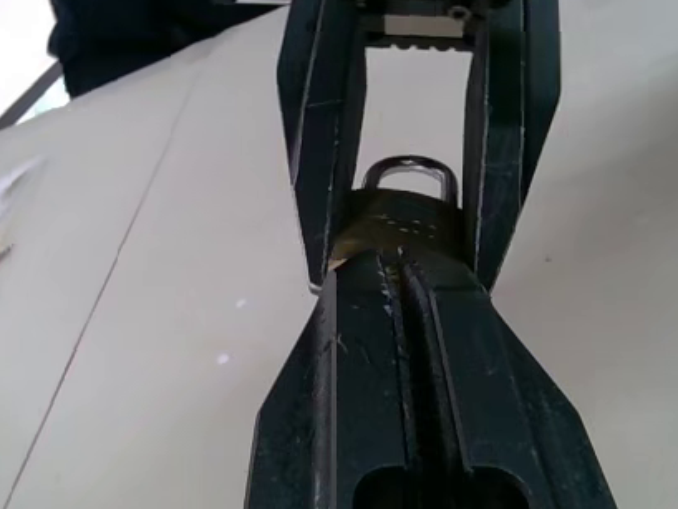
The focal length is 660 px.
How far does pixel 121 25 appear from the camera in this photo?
2.551ft

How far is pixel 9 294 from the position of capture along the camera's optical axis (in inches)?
17.06

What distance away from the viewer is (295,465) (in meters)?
0.06

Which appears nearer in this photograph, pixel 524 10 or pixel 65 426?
pixel 524 10

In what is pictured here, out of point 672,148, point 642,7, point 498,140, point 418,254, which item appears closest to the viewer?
point 418,254

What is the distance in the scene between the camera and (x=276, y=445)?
0.207ft

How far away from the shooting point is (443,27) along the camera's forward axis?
0.444 ft

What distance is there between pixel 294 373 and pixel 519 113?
0.07 m

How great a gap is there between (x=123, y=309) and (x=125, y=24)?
1.771 feet

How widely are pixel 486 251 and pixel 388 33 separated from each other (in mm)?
57

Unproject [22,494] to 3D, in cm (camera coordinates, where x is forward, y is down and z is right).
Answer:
(27.7, 10.1, -13.3)

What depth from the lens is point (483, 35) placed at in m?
0.12

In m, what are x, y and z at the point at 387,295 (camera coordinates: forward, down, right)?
(0.077, 0.005, 0.006)

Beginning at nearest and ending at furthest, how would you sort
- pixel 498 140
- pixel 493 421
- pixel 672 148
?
pixel 493 421 < pixel 498 140 < pixel 672 148

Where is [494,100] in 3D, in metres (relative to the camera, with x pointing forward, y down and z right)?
(0.115, -0.027, 0.028)

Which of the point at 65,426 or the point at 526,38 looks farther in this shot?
the point at 65,426

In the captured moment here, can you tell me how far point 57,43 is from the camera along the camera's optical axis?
2.674ft

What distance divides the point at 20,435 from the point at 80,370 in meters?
0.04

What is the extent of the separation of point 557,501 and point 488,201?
0.192 feet

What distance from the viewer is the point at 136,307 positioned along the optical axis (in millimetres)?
354

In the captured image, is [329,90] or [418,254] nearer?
[418,254]

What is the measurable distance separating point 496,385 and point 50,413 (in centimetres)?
29.8

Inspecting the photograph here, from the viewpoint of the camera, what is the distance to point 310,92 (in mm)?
118
